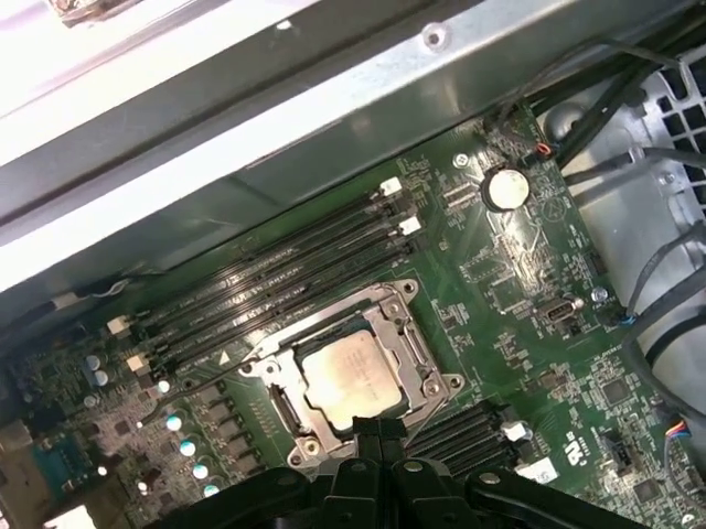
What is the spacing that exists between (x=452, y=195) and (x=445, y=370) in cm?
9.2

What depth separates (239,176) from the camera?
0.404 feet

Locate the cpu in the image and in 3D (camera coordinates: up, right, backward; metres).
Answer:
(351,373), at (-0.053, -0.001, -0.223)

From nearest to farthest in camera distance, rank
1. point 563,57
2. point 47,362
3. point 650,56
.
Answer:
point 563,57 < point 650,56 < point 47,362

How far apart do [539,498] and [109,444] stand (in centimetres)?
22.4

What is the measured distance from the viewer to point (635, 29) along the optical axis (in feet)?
0.682

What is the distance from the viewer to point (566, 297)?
225 millimetres

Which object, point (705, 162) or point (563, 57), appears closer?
point (563, 57)

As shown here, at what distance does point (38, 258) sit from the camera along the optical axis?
0.250 ft

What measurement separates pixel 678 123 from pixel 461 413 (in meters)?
0.187

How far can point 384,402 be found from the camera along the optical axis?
0.224 metres

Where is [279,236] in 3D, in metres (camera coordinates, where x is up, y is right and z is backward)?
(0.017, -0.038, -0.225)

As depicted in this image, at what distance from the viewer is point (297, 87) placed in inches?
2.94

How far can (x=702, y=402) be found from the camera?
248 mm

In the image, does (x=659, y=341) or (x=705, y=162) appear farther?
(x=659, y=341)

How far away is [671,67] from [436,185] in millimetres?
126

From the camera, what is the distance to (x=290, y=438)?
23.3 centimetres

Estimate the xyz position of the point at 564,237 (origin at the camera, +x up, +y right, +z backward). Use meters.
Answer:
(0.017, 0.111, -0.228)
